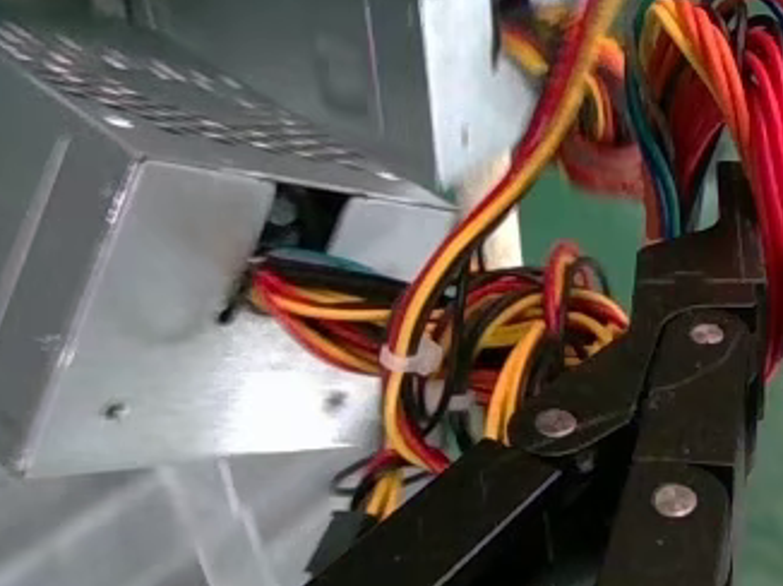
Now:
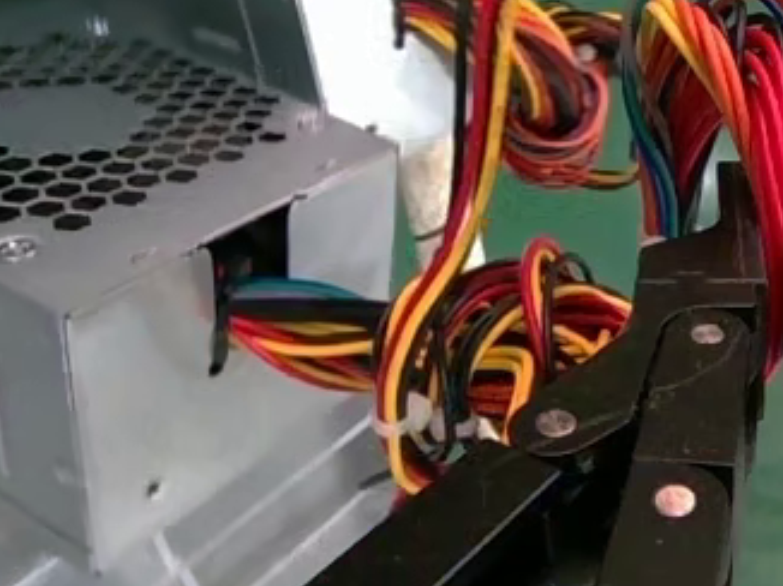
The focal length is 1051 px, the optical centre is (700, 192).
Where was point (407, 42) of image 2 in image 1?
[500, 65]
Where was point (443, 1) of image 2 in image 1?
[533, 33]
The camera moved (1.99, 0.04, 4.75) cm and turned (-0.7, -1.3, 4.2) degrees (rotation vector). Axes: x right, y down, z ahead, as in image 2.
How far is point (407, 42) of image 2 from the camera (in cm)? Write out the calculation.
Match in image 1: (500, 65)
Lens distortion: small
Without the rotation = (500, 65) rotated by (0.7, 1.3, -4.2) degrees = (515, 67)
Parallax in x = 515 − 407 = 108 px
Pixels from centre = 515 − 700 = -185 px
Depth = (focal length × move right − pixels from centre × move ahead) ÷ parallax = (1051 × 1.99 − (-185) × 4.75) ÷ 108 = (2091.49 − (-878.75)) ÷ 108 = 2970.24 ÷ 108 = 27.5 cm
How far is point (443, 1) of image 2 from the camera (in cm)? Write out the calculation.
Match in image 1: (533, 33)
Lens distortion: small
Without the rotation = (533, 33) rotated by (0.7, 1.3, -4.2) degrees = (545, 32)
Parallax in x = 545 − 443 = 102 px
Pixels from centre = 545 − 700 = -155 px
Depth = (focal length × move right − pixels from centre × move ahead) ÷ parallax = (1051 × 1.99 − (-155) × 4.75) ÷ 102 = (2091.49 − (-736.25)) ÷ 102 = 2827.74 ÷ 102 = 27.7 cm
